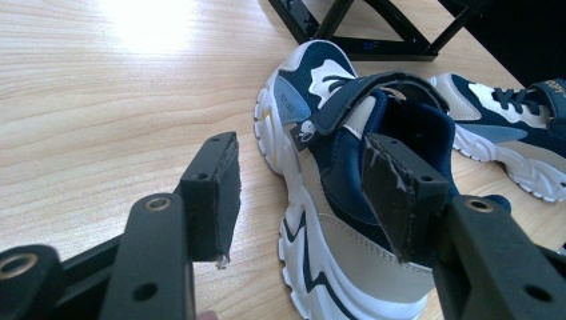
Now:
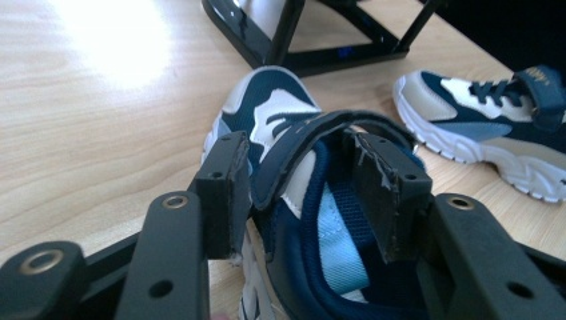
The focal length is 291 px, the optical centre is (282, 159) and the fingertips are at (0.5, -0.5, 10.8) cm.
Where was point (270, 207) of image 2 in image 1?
[333, 132]
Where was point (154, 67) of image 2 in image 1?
[216, 27]
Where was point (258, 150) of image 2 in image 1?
[316, 99]
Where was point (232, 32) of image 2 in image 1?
[284, 8]
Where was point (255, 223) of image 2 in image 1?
[311, 152]
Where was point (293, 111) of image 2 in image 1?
[344, 76]
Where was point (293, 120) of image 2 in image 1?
[345, 81]
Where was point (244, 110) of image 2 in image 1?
[302, 70]
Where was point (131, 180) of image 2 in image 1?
[197, 114]
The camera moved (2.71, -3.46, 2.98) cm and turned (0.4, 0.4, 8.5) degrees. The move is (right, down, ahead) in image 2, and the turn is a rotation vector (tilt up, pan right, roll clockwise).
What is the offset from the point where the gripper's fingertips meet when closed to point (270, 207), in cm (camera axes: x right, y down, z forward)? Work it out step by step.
In image 1: (333, 132)
Lens distortion: small
Corrected for the turn = (333, 132) rotated by (-0.4, -0.4, -8.5) degrees = (326, 127)
Disparity in y = 127 - 207 = -80 px
Pixels from centre = 127 - 159 = -32 px
Depth = (focal length * move down - pixels from centre * move ahead) / disparity = (291 * (-3.46) - (-32) * 2.98) / (-80) = (-1006.86 - (-95.36)) / (-80) = -911.5 / (-80) = 11.4 cm
Right of the camera = (x - centre x) * depth / focal length = (270 - 282) * 11.4 / 291 = -0.5 cm
Down from the camera = (y - centre y) * depth / focal length = (207 - 159) * 11.4 / 291 = 1.9 cm
Offset = (right, down, depth) - fingertips = (-0.5, 1.9, 11.4) - (0.5, -0.5, 10.8) = (-1.0, 2.4, 0.6) cm
Is that point where the fingertips would close? no
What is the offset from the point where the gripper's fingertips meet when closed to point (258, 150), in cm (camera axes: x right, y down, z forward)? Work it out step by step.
In image 1: (316, 99)
Lens distortion: small
Corrected for the turn = (316, 99) rotated by (-0.4, -0.4, -8.5) degrees = (305, 97)
Disparity in y = 97 - 150 = -53 px
Pixels from centre = 97 - 159 = -62 px
Depth = (focal length * move down - pixels from centre * move ahead) / disparity = (291 * (-3.46) - (-62) * 2.98) / (-53) = (-1006.86 - (-184.76)) / (-53) = -822.1 / (-53) = 15.5 cm
Right of the camera = (x - centre x) * depth / focal length = (258 - 282) * 15.5 / 291 = -1.3 cm
Down from the camera = (y - centre y) * depth / focal length = (150 - 159) * 15.5 / 291 = -0.5 cm
Offset = (right, down, depth) - fingertips = (-1.3, -0.5, 15.5) - (0.5, -0.5, 10.8) = (-1.8, 0.0, 4.7) cm
Is that point where the fingertips would close? no
